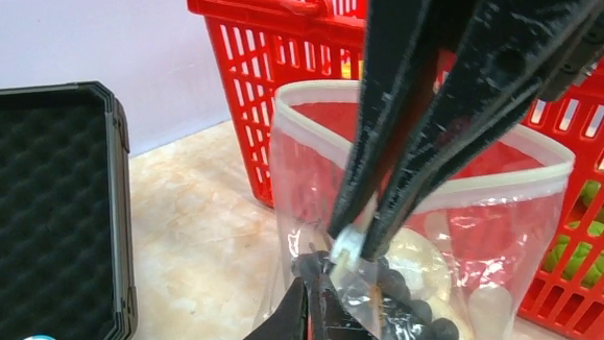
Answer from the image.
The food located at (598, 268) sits 11 inches from the gripper's fingertips.
